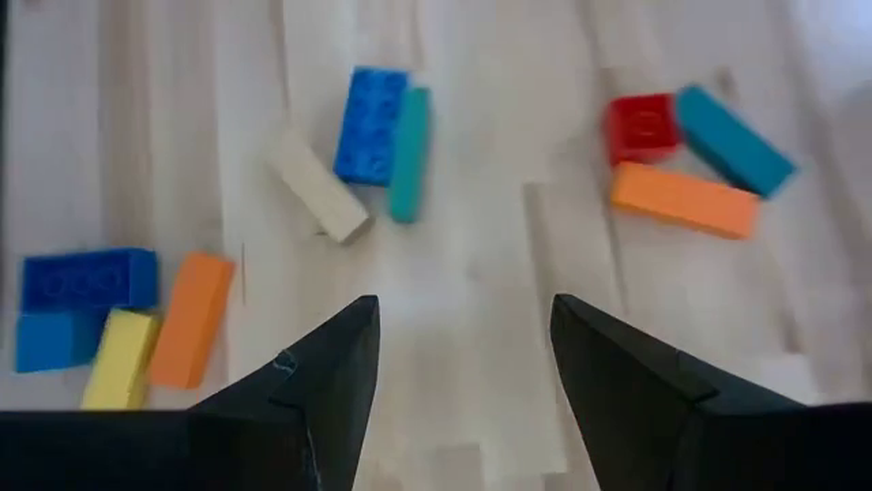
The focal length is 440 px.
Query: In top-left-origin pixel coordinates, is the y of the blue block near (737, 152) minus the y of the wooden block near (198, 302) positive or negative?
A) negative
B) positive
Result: A
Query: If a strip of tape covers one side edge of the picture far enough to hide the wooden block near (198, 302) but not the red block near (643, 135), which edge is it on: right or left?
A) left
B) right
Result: A
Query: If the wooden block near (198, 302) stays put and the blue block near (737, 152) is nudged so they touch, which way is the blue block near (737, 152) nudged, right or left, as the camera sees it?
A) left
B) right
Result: A
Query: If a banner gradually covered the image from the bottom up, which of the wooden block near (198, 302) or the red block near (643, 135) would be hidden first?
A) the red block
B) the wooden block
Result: B
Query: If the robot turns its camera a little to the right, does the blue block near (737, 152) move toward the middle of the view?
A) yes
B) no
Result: A
